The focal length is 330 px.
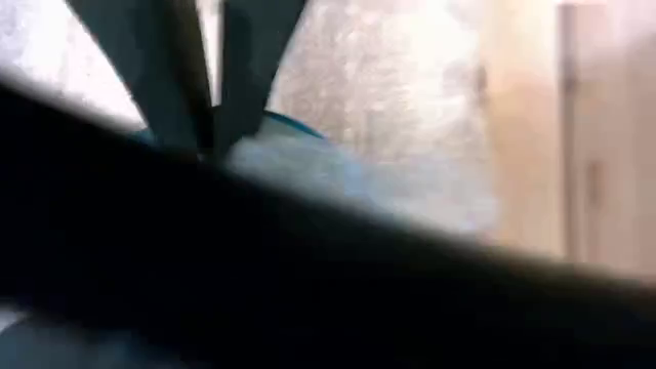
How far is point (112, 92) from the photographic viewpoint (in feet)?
0.632

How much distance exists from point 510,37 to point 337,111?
0.118 metres

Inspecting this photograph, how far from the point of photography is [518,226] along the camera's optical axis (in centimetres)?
19.8

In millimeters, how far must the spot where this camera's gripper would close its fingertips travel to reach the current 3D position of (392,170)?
96

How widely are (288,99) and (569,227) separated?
186 millimetres

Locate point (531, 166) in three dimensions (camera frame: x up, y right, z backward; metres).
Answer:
(0.012, 0.123, -0.200)

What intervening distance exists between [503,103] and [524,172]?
4.4cm

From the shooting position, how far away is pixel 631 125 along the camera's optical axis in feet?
0.666

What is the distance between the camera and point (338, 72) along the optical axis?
19.9 cm

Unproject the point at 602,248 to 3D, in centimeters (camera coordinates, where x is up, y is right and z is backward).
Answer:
(-3.8, 16.5, -19.8)

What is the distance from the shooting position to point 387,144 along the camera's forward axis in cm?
19.8

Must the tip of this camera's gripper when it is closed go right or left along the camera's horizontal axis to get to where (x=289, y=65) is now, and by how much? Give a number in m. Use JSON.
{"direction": "left", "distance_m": 0.034}

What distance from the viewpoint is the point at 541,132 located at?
0.659 feet

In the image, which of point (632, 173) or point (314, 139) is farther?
point (632, 173)

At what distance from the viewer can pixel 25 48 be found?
0.192 meters

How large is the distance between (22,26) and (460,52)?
0.854ft

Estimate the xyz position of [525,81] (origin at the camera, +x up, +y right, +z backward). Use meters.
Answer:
(0.064, 0.121, -0.202)

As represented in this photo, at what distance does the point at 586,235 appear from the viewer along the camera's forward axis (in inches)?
7.83

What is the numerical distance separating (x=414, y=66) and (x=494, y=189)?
88 mm

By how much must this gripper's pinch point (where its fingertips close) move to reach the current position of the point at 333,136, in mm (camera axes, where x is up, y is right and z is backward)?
(48, -8, -88)

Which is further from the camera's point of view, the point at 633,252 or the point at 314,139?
the point at 633,252

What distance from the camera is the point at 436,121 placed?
0.199 meters

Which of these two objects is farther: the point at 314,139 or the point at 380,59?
the point at 380,59

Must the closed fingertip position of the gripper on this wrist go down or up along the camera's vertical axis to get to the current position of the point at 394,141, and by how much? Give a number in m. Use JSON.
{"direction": "up", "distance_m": 0.045}

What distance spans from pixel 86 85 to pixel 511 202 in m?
0.261
